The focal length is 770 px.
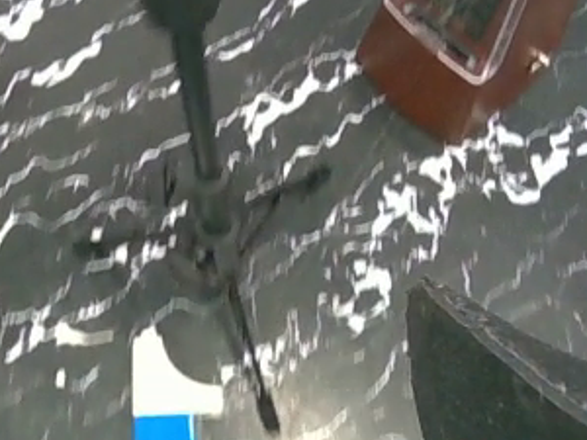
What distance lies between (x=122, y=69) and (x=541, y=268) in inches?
11.70

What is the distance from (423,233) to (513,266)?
0.06 m

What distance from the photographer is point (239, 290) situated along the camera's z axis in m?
0.46

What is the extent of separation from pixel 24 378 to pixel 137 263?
0.314 ft

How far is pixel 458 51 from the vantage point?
17.87 inches

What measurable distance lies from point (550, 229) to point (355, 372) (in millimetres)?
151

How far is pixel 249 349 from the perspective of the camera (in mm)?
448

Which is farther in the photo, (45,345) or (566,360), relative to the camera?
(45,345)

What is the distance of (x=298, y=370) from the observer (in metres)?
0.45

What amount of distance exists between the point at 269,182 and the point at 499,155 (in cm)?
14.8

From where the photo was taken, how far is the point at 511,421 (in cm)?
10.3

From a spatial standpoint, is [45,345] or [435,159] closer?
[45,345]

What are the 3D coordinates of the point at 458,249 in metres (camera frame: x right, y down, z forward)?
(0.099, 0.018, 0.481)

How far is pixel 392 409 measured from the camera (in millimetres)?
447

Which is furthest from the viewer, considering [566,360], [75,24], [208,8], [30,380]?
[75,24]

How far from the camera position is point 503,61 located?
0.45 metres

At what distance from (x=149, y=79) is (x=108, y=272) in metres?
0.14

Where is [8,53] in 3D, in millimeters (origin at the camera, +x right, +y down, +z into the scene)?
(-198, -116, 513)

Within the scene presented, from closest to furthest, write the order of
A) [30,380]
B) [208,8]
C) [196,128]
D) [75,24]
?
[208,8] < [196,128] < [30,380] < [75,24]

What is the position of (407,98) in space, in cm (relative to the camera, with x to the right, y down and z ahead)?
(7.2, -7.7, 49.7)

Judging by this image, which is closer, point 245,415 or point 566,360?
point 566,360

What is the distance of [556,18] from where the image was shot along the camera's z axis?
46.5 centimetres

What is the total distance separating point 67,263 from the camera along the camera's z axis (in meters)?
0.47
